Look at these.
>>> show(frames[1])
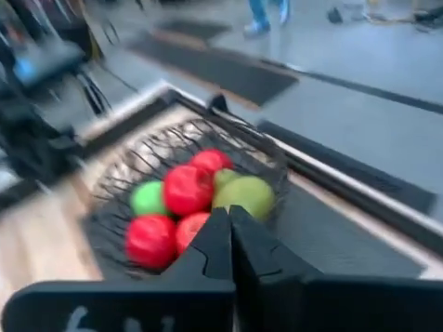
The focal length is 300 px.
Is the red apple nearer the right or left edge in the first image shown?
Left.
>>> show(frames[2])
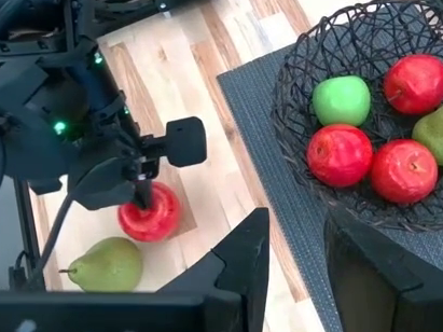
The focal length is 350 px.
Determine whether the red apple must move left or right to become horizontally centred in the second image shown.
Left.
